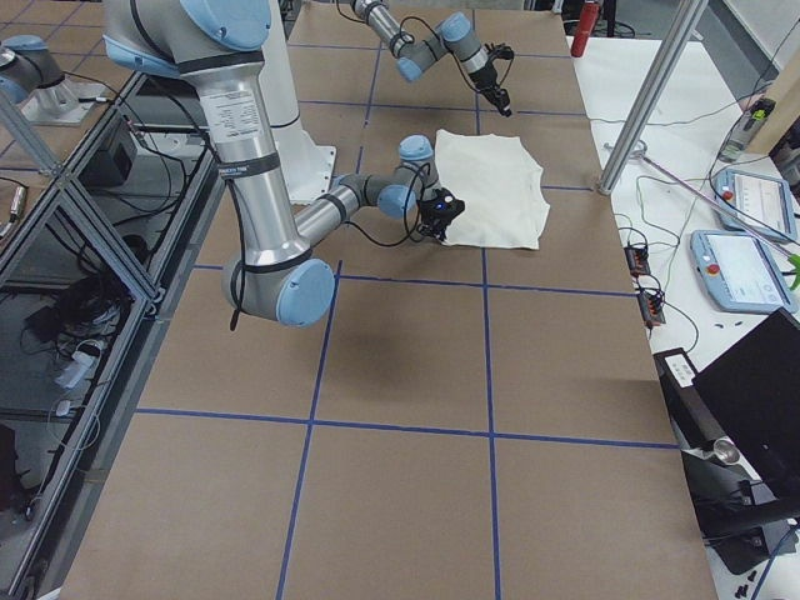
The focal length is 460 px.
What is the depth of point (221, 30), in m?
0.560
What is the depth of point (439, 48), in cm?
137.1
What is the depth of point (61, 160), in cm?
156.7
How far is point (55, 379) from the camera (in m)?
1.863
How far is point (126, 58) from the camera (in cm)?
63.8
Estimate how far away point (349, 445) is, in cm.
99.7
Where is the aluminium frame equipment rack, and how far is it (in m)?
(99, 250), 1.811 m
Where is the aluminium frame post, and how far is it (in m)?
(684, 23), 1.017 m
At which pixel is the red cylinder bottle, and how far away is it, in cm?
(588, 20), 198.5 cm
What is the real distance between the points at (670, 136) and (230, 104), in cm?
176.6
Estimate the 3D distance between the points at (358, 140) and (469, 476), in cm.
114.9
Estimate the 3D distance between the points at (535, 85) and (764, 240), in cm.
95.6
